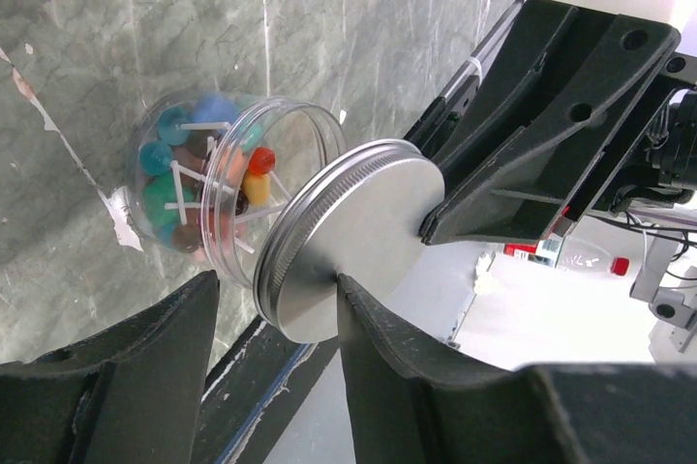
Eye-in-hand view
Prompt: What's the forward offset of the small jar located at 227,149 from the fingertips along the tool axis? Roughly is fine. Write numbers in words.
Response: Three centimetres

Prompt: How far is the lid located at 347,224 displaced sideways from the gripper fingers? Roughly is fine. Write numbers in words.
Response: Right two centimetres

Prompt: Does the small jar located at 227,149 appear on the right-hand side relative to the gripper? (Y/N)
Response: N

